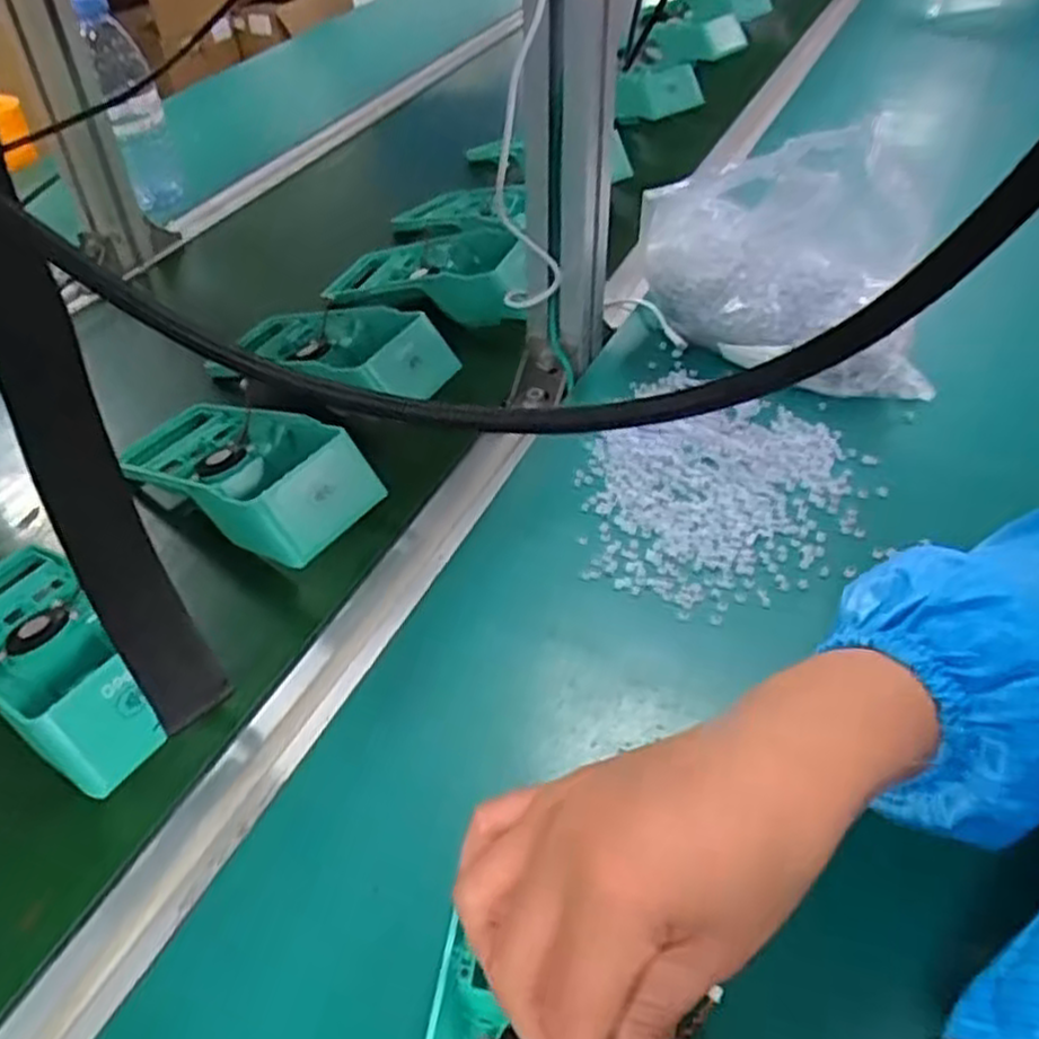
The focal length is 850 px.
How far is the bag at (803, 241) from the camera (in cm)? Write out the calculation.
Edge pixels: (640, 250), (925, 250)
Real size ≈ 18.9 cm
Apparent size = 925 - 640 = 285 px
Depth = focal length × real size / apparent size = 850 × 18.9 / 285 = 56.4 cm
